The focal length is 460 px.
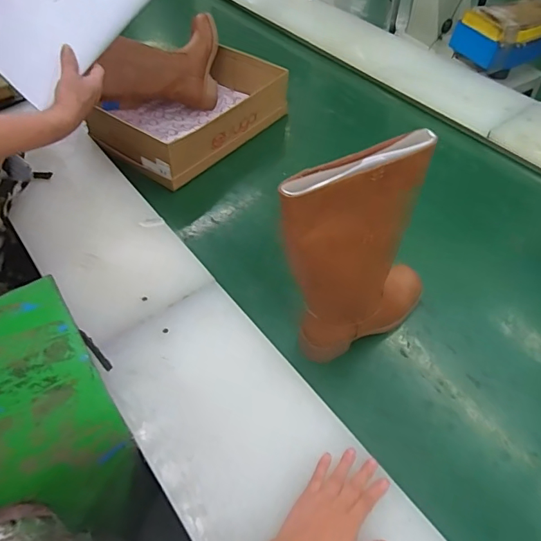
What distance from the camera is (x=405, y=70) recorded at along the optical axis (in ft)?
4.76

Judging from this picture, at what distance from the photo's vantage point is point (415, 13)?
160.7cm

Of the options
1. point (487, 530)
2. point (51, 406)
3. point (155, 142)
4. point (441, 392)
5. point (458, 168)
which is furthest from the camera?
point (458, 168)

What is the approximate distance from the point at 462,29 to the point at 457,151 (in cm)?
47.7

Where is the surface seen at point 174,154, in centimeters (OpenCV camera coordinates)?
(-21.0, -25.4, 98.0)

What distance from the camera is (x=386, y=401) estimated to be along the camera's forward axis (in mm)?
769

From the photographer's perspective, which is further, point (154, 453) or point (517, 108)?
point (517, 108)

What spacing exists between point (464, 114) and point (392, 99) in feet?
0.72

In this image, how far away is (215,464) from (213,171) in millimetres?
703

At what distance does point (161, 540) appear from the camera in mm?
1002

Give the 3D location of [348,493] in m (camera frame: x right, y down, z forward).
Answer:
(0.101, 0.283, 0.610)

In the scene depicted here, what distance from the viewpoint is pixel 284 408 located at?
0.69m

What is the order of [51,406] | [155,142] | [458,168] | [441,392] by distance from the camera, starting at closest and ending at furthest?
1. [51,406]
2. [441,392]
3. [155,142]
4. [458,168]

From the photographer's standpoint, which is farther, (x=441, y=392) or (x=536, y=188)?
(x=536, y=188)

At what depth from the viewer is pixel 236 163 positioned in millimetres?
1159

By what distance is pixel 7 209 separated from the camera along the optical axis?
2.927 ft

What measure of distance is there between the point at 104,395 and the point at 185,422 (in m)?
0.12

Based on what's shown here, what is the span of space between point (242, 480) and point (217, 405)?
4.19 inches

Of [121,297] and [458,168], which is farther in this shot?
[458,168]

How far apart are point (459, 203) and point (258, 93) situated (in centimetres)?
57.3

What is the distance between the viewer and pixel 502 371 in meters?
0.81

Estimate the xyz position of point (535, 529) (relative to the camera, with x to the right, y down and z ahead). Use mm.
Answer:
(362, 350, 652)

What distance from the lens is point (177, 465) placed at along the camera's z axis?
63.8cm
